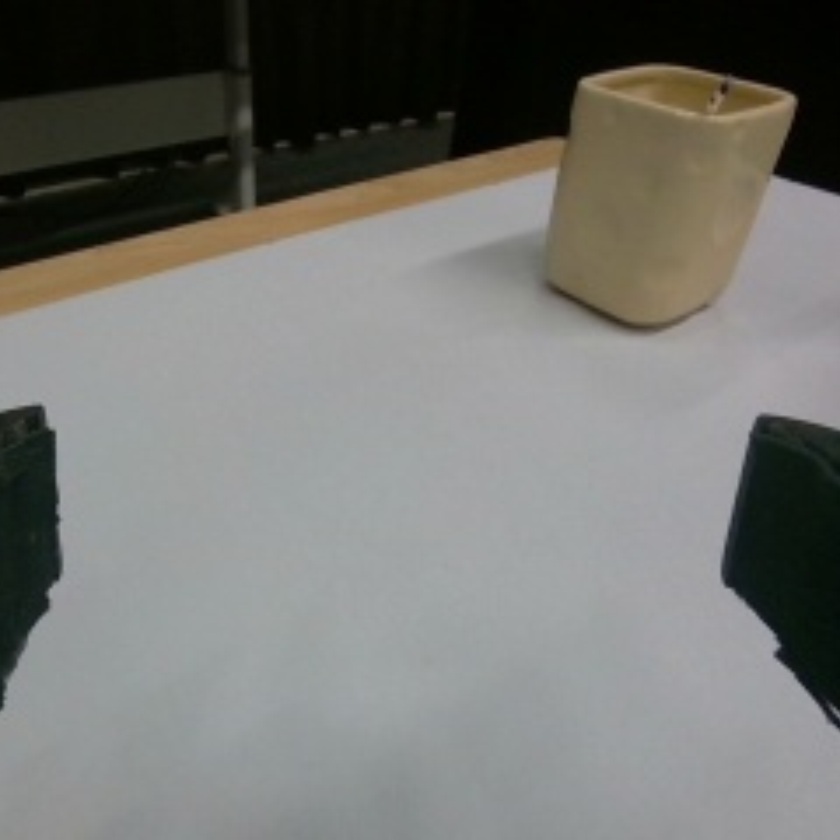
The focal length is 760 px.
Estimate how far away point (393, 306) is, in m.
0.41
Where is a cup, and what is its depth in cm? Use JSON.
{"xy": [670, 194], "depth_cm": 35.2}
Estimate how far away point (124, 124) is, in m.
1.73
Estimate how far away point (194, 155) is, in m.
2.32
